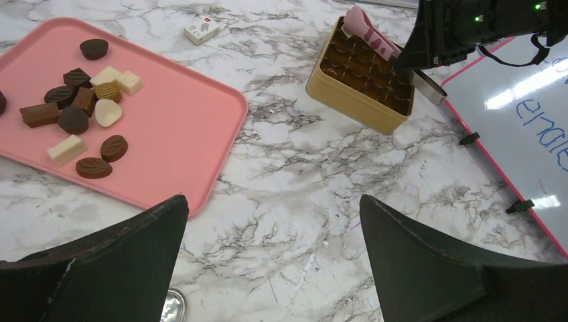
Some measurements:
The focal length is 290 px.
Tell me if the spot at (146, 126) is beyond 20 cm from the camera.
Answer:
Yes.
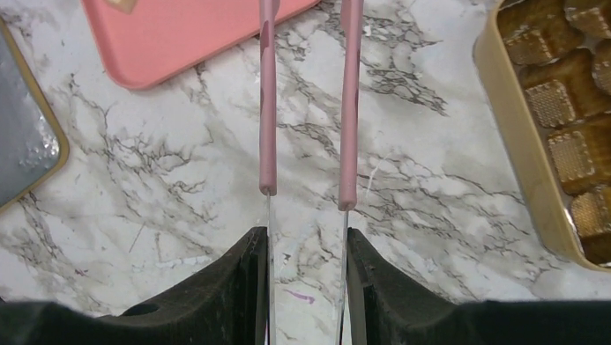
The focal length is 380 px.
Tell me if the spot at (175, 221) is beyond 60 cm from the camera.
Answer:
No.
